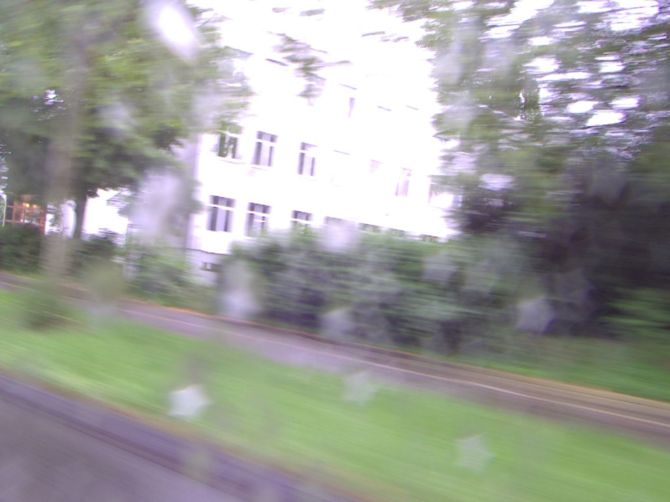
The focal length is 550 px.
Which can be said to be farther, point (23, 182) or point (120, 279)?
point (23, 182)

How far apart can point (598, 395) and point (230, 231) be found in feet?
75.9

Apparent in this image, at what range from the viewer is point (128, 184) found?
21914 mm

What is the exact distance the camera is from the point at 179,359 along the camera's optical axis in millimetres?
7124

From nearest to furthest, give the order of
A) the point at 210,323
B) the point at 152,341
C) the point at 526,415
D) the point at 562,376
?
the point at 526,415, the point at 152,341, the point at 562,376, the point at 210,323

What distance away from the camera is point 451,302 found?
1155 centimetres

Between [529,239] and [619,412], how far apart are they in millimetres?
6550

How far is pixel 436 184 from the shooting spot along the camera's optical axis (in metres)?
14.2

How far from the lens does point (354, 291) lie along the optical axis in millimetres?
12371

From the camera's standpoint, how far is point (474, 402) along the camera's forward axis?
678 cm

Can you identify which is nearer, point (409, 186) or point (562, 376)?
point (562, 376)

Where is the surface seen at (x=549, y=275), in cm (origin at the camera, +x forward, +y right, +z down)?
(1339, 511, 57)

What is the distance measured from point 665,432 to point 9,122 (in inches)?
813

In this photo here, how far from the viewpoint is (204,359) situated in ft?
24.4

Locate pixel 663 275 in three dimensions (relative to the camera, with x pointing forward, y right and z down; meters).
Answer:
(13.30, 7.68, 0.57)

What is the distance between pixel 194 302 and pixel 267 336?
4.43 m

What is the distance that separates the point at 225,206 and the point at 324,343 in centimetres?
2488

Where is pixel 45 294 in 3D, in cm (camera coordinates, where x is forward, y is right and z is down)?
(836, -459, 66)

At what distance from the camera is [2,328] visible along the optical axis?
7.96 meters

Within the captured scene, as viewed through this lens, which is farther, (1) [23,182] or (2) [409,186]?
(2) [409,186]

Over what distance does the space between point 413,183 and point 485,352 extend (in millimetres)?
25896

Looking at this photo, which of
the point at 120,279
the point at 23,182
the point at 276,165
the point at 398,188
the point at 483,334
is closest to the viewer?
the point at 483,334

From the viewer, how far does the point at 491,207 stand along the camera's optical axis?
1482 centimetres
